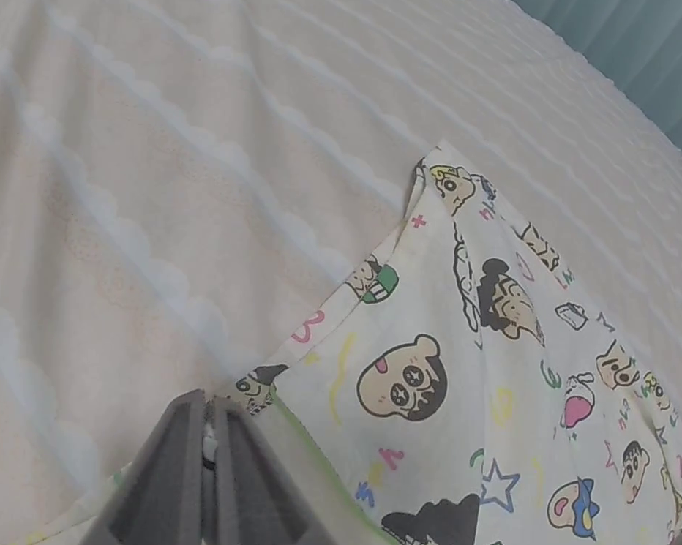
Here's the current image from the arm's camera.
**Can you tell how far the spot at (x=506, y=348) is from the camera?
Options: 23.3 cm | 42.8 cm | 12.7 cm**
23.3 cm

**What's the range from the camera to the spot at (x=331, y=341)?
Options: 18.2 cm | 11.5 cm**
18.2 cm

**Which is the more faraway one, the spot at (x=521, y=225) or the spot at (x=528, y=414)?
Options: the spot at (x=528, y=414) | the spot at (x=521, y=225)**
the spot at (x=521, y=225)

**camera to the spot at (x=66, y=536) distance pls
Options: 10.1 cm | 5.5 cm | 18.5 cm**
10.1 cm

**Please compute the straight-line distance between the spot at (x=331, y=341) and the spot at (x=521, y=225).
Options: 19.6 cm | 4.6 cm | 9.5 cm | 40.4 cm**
19.6 cm

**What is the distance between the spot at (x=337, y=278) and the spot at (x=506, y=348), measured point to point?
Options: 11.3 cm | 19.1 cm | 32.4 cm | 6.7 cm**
11.3 cm

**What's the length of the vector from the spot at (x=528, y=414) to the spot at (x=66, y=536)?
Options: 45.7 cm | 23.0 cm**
23.0 cm

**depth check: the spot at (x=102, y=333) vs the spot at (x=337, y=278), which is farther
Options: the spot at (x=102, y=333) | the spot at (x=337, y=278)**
the spot at (x=337, y=278)

